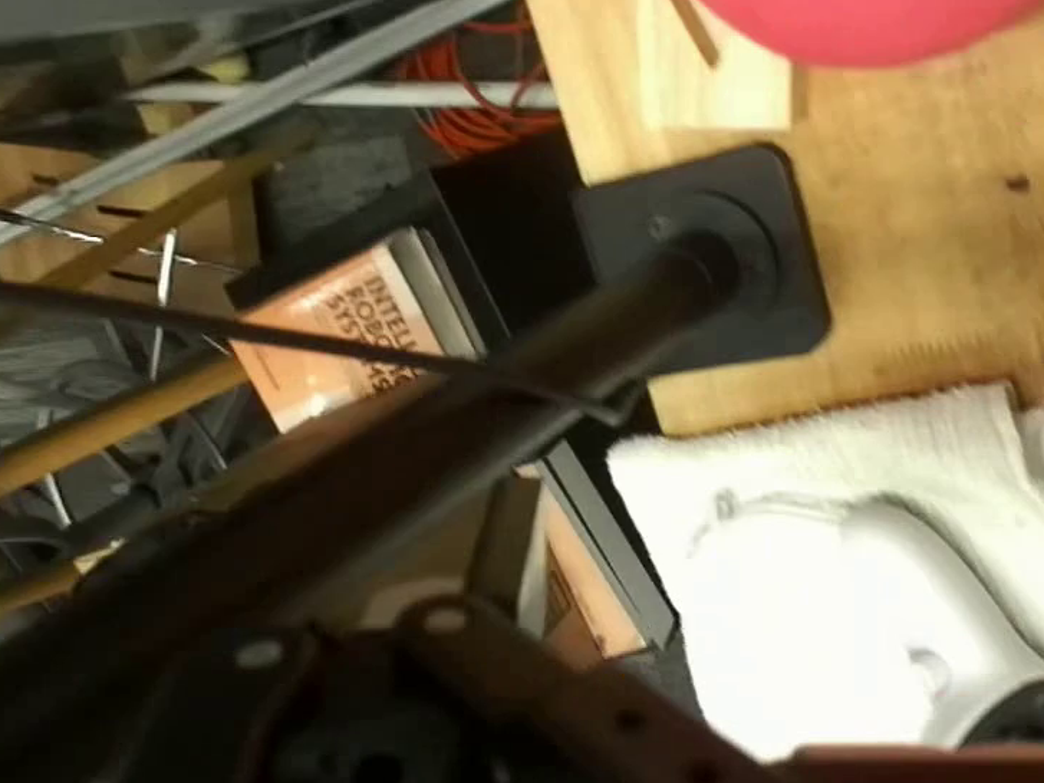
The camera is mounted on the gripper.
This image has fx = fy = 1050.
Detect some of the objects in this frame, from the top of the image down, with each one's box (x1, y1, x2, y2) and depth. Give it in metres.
orange cable: [396, 4, 560, 159]; 1.405 m
orange book: [234, 230, 442, 432]; 0.920 m

